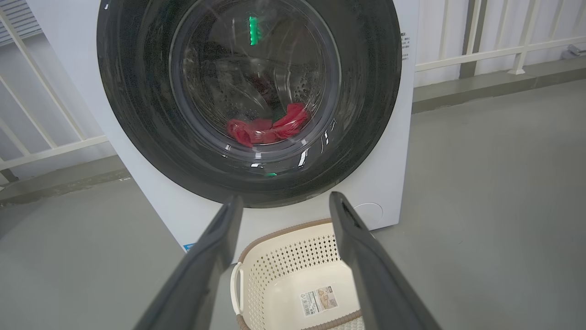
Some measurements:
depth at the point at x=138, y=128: 332 mm.
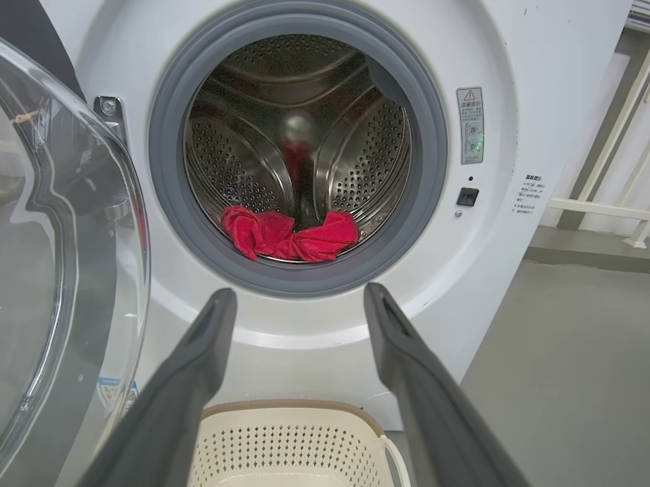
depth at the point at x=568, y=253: 1152 mm.
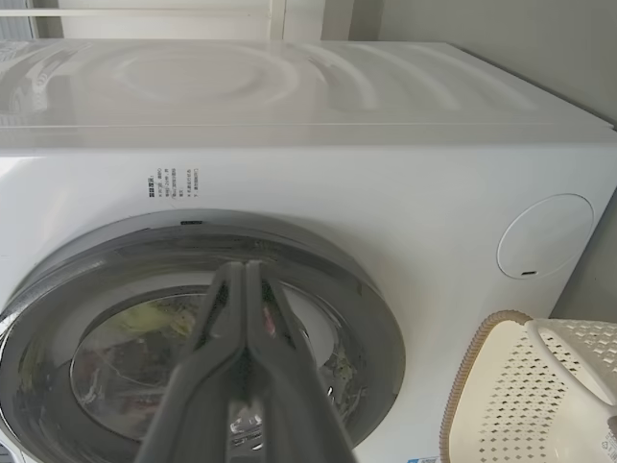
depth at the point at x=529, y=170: 459 mm.
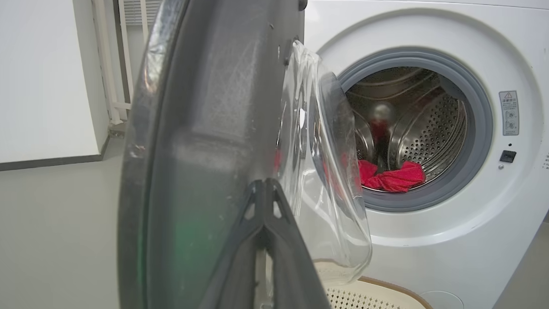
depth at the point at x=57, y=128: 1121 mm.
